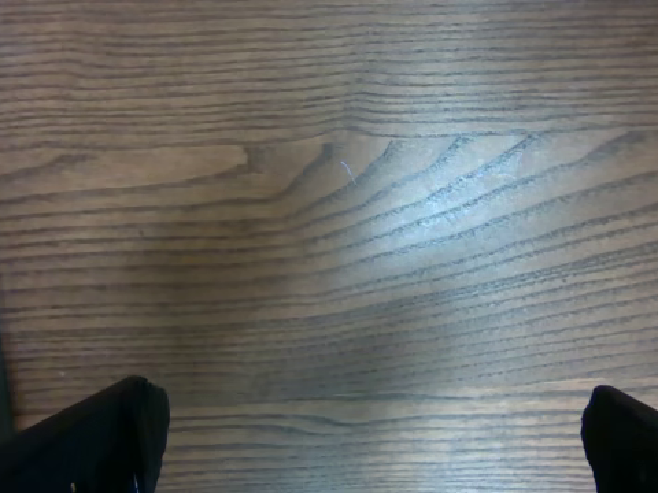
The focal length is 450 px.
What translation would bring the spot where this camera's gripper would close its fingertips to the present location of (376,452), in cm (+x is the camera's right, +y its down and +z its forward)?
(1.5, 6.7, 12.0)

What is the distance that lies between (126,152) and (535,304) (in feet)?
0.668

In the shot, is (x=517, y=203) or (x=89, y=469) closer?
(x=89, y=469)

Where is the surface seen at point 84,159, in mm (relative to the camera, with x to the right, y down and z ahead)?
(-112, -40, 214)

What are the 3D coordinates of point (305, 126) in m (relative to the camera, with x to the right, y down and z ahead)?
(-0.010, -0.055, 0.206)

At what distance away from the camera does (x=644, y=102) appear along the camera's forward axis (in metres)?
0.193

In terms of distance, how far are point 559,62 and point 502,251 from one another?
91mm

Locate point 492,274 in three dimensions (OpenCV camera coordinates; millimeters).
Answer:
(78, 13, 204)

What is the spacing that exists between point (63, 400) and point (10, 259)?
0.233ft

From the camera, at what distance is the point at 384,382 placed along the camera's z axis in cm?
21.2

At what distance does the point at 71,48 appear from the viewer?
0.211m

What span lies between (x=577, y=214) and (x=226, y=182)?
165 mm

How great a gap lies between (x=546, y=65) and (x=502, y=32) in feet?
0.083

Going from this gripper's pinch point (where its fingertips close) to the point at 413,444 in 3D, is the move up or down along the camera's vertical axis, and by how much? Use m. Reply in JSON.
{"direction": "down", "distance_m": 0.063}

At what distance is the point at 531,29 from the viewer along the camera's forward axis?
19.5cm

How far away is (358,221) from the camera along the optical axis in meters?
0.207

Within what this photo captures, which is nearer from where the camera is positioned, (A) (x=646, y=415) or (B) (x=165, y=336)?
(A) (x=646, y=415)

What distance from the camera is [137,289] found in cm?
21.7

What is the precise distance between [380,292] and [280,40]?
124 mm

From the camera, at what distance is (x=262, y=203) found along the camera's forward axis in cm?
21.0

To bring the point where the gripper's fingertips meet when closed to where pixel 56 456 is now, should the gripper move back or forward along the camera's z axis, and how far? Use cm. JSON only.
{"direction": "back", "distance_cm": 2.4}

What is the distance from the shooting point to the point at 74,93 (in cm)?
21.2

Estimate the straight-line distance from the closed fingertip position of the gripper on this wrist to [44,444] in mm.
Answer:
56

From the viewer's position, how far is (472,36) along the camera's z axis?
19.7cm

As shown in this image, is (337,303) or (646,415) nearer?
(646,415)
